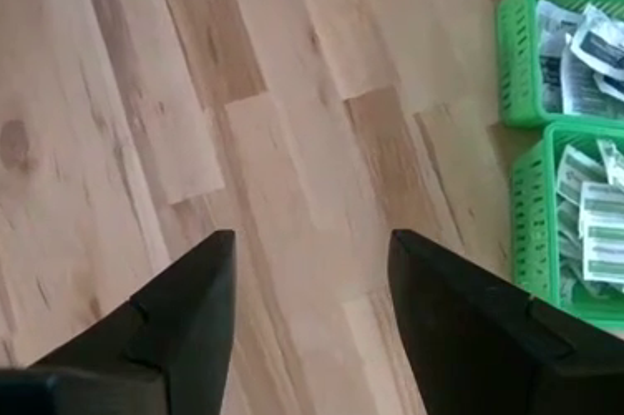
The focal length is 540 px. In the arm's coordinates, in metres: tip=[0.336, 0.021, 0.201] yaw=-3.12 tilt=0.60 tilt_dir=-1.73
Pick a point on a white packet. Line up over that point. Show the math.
White packet: at (614, 47)
Going straight down, the gripper lands at: (243, 270)
Gap right in the image ~ 0.233 m
Gap up in the image ~ 0.139 m
Image right, in the arm's axes = (cos(yaw), sin(yaw)) = (cos(-3.12), sin(-3.12)) = (-1.000, -0.022)
Image up, in the arm's axes = (-sin(yaw), cos(yaw)) = (0.022, -1.000)
Move = gap right * image right + gap up * image up = 0.233 * (-1.000, -0.022) + 0.139 * (0.022, -1.000) = (-0.230, -0.144) m
Target = tip + move = (0.336, 0.021) + (-0.230, -0.144) = (0.106, -0.123) m
Length of the move = sqrt((-0.230)**2 + (-0.144)**2) = 0.271 m
Lined up already (within 0.02 m)? 0.271 >= 0.02, so no
